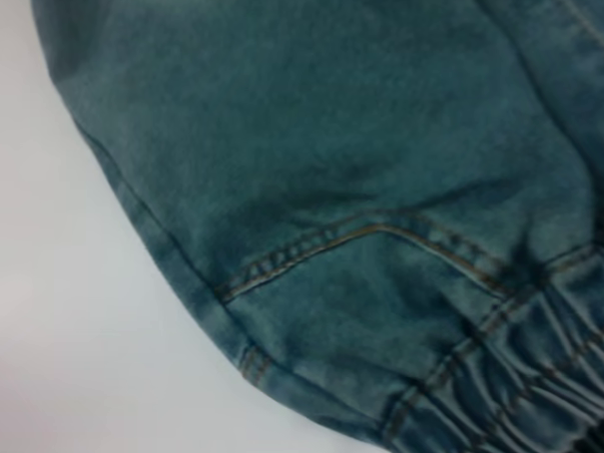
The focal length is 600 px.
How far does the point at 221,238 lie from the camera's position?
244 mm

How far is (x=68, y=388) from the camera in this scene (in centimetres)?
25.2

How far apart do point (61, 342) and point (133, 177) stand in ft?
0.249

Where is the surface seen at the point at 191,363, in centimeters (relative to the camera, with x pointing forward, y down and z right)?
(24.0, 5.4, -4.3)

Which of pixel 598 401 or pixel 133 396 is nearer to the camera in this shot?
pixel 598 401

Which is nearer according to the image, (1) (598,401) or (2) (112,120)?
(1) (598,401)

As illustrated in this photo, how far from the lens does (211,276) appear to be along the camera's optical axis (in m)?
0.244

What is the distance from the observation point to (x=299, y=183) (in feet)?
0.796

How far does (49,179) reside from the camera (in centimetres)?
28.7

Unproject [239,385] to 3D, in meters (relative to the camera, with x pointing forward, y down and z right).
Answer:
(0.231, 0.060, -0.024)

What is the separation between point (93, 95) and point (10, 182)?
5.9cm

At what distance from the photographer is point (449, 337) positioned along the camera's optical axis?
209mm

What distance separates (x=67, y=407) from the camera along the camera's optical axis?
25.0cm

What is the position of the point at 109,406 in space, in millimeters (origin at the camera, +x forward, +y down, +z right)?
(244, 72, -77)

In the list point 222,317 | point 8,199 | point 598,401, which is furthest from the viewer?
point 8,199

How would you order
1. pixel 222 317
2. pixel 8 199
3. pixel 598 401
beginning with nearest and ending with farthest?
1. pixel 598 401
2. pixel 222 317
3. pixel 8 199

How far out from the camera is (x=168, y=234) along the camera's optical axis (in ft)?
0.837

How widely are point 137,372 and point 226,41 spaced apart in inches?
5.60

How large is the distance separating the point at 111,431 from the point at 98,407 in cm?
1.1

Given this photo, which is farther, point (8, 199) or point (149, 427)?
point (8, 199)

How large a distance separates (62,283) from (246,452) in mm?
112

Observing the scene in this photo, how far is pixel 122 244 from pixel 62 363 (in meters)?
0.055

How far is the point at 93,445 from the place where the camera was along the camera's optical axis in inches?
9.52
